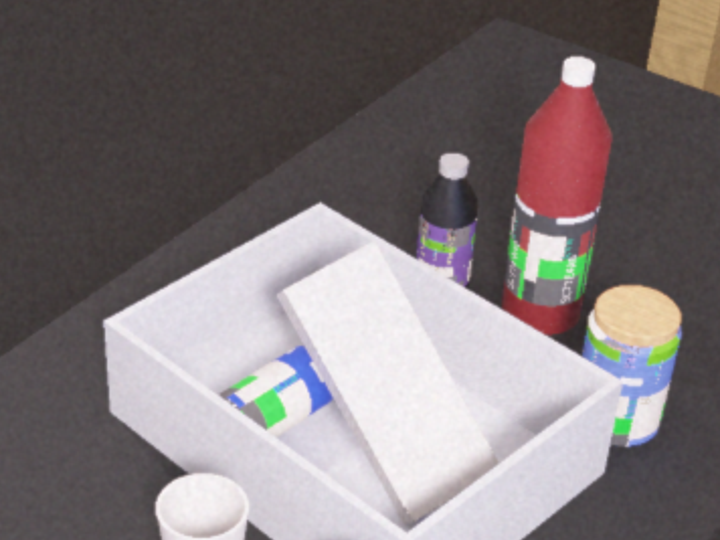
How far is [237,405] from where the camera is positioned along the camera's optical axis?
57.34 inches

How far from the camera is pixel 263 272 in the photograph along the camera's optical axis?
5.293ft

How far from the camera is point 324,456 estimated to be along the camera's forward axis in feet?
4.925

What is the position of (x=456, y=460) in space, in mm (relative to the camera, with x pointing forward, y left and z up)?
(1427, -90, -179)

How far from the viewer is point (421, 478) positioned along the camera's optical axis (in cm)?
141.5

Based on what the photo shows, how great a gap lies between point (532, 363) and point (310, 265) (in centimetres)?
29.9

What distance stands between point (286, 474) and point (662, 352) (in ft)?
1.270

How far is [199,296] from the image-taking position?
5.081ft

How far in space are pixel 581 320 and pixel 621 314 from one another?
22.3cm

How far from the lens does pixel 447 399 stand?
4.710 ft

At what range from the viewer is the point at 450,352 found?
5.199 feet

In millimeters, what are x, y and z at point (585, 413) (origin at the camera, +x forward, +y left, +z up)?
(1405, -207, -132)

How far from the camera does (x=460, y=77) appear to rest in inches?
83.43
